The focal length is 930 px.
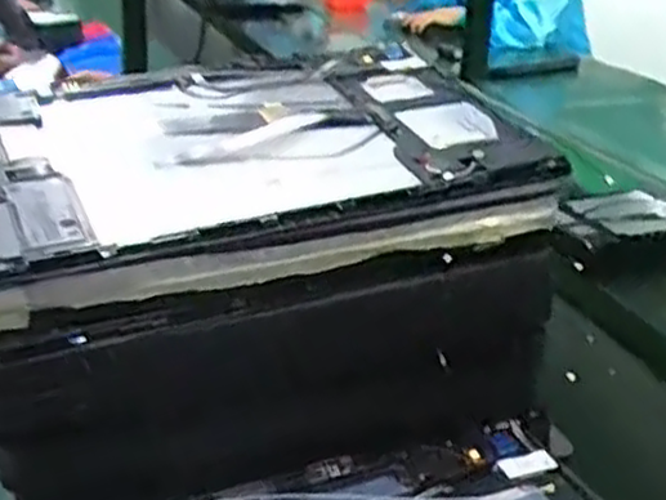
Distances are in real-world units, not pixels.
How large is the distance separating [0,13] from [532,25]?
74.06 inches

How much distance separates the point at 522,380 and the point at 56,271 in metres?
0.232

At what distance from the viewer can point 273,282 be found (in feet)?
1.137

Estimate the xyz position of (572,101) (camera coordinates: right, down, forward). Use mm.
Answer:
(622, -386, 2423)

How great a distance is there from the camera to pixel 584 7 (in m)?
2.648

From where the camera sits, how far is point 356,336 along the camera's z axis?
37.9 centimetres

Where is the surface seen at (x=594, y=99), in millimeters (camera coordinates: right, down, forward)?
(679, -390, 2426)

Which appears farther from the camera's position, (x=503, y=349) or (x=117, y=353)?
(x=503, y=349)

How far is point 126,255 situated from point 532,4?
2441 mm

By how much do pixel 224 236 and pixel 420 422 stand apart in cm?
15.7

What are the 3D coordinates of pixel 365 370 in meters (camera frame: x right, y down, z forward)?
(0.014, 0.052, 0.398)

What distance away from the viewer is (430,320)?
0.390 m

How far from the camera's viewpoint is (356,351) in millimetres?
386

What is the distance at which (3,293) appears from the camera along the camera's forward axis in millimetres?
311

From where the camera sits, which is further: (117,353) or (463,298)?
(463,298)

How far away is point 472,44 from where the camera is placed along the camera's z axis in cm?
216.5

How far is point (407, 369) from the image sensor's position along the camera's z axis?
40.9cm

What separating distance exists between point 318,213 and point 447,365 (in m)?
0.112

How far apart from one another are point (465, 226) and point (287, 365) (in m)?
0.091

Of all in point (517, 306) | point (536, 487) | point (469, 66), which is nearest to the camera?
point (536, 487)

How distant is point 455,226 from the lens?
36.6 centimetres

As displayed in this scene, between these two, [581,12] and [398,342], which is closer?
[398,342]

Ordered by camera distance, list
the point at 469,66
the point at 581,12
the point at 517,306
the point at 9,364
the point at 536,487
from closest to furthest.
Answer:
the point at 9,364
the point at 536,487
the point at 517,306
the point at 469,66
the point at 581,12
